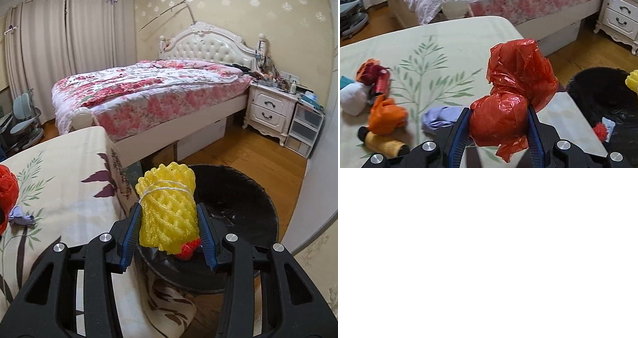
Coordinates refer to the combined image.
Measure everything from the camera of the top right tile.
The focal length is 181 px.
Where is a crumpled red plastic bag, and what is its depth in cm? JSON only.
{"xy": [513, 102], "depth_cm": 10.6}
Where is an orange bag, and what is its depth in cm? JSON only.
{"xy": [386, 114], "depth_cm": 15.5}
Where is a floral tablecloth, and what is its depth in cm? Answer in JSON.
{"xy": [436, 52], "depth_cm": 31.5}
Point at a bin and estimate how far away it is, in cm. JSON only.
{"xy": [606, 93], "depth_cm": 42.5}
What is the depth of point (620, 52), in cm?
151.6
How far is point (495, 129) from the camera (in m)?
0.098
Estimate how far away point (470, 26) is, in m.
0.396
